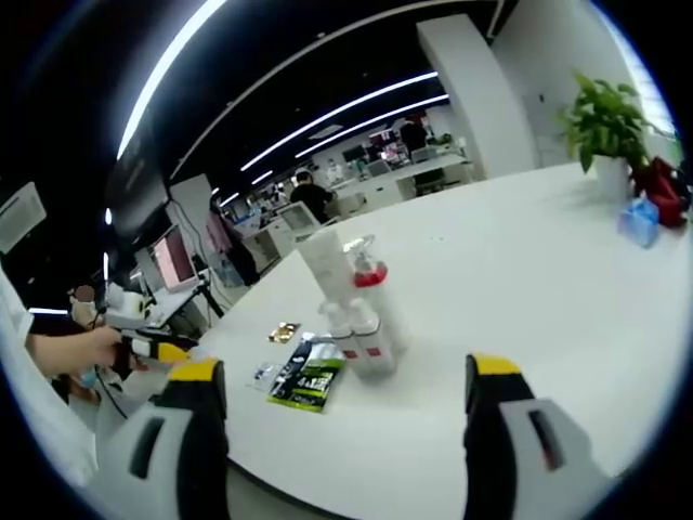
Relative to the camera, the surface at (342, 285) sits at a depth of 0.3 metres.
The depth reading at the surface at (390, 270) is 0.5 metres.
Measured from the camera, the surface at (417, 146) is 3.6 metres away.
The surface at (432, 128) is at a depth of 4.5 metres.
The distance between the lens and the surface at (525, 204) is 0.5 metres.
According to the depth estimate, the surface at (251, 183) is 4.9 metres from the camera.
